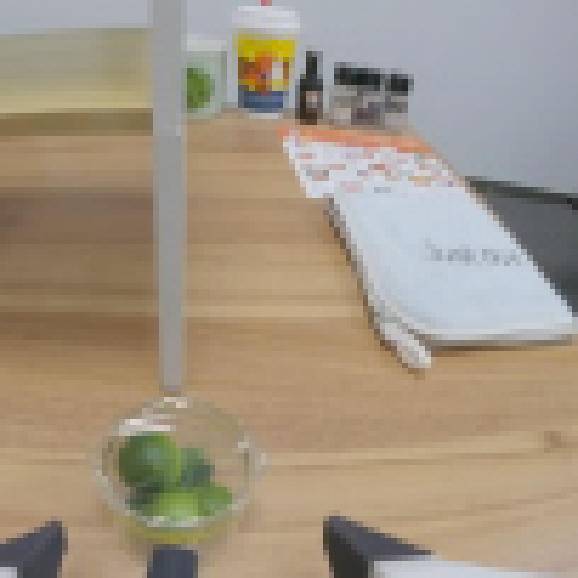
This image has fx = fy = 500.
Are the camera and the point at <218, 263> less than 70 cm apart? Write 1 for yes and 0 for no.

1

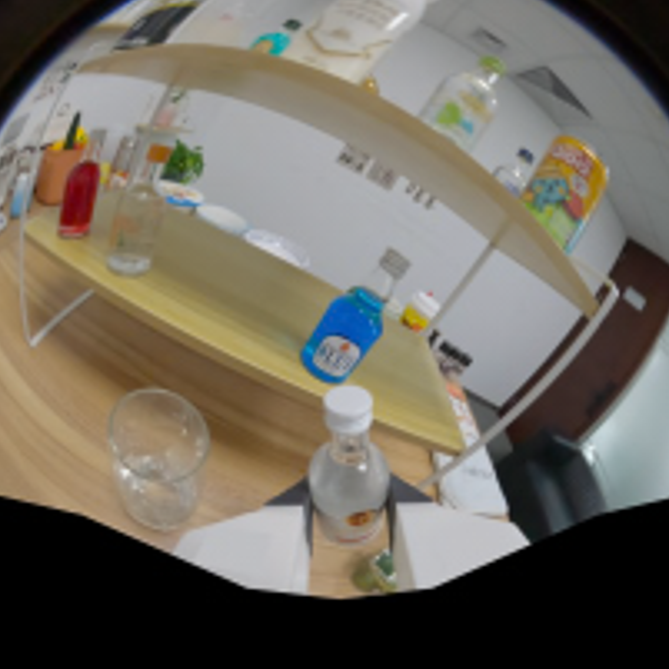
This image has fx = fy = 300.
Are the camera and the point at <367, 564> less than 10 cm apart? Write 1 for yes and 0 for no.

0

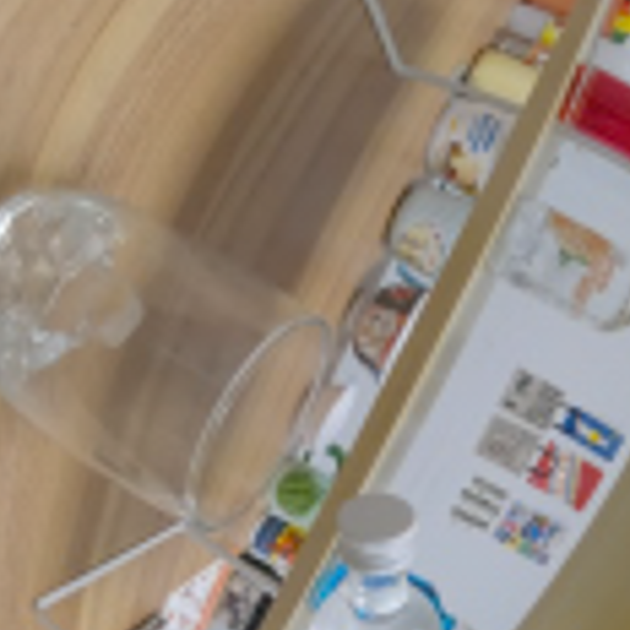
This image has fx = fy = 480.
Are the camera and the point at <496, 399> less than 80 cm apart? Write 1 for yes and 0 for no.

0

